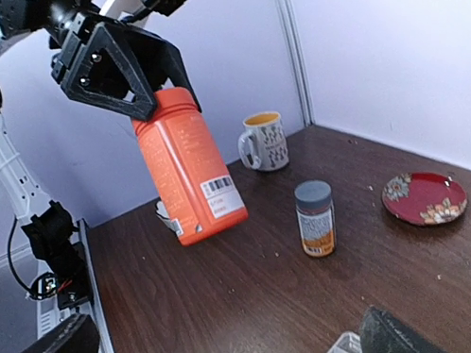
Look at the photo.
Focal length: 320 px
In a top-to-bottom list of what's in the photo, would the small orange bottle at pixel (201,199) be placed after the cream mug? -> Yes.
Reading the picture as a north-up map, is the cream mug further south than the small orange bottle at pixel (201,199)? -> No.
By the rule that equal-sized things look smaller with distance, which of two equal-sized objects at these positions would seem largest, the small orange bottle at pixel (201,199) or the cream mug? -> The small orange bottle.
If I poke the flowered red plate at pixel (420,198) on its right side, will it slide toward the centre of the photo? -> Yes.
